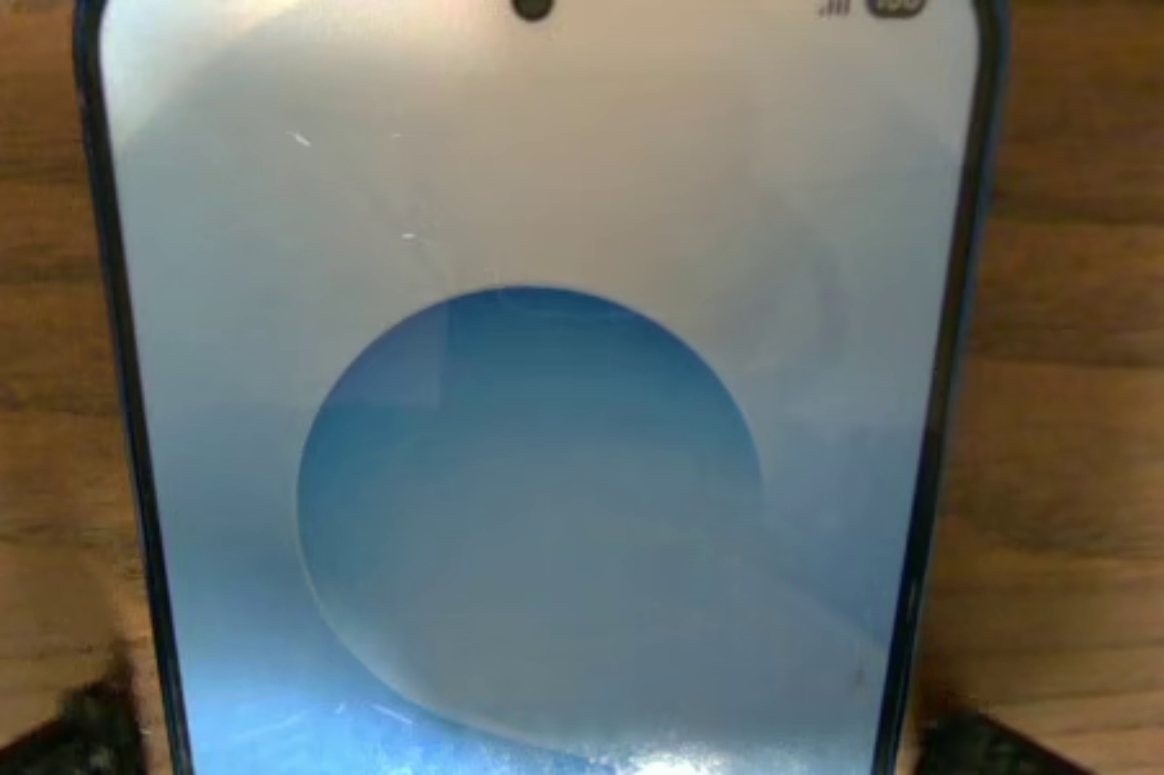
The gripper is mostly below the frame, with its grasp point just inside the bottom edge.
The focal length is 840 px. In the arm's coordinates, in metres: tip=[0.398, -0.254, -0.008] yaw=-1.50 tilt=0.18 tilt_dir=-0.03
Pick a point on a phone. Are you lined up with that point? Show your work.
Phone: at (539, 243)
Where the gripper would land: (522, 761)
Offset right in the image ≈ 0.001 m
Offset up in the image ≈ 0.057 m
Image right, in the arm's axes = (cos(yaw), sin(yaw)) = (cos(-1.50), sin(-1.50)) = (0.071, -0.997)
Image up, in the arm's axes = (-sin(yaw), cos(yaw)) = (0.997, 0.071)
Move = offset right × image right + offset up × image up = 0.001 × (0.071, -0.997) + 0.057 × (0.997, 0.071) = (0.057, 0.003) m
Goal = tip + move = (0.398, -0.254) + (0.057, 0.003) = (0.455, -0.251) m
Length of the move = √(0.057² + 0.003²) = 0.057 m
Lined up (within 0.02 m)? 0.057 ≥ 0.02, so no
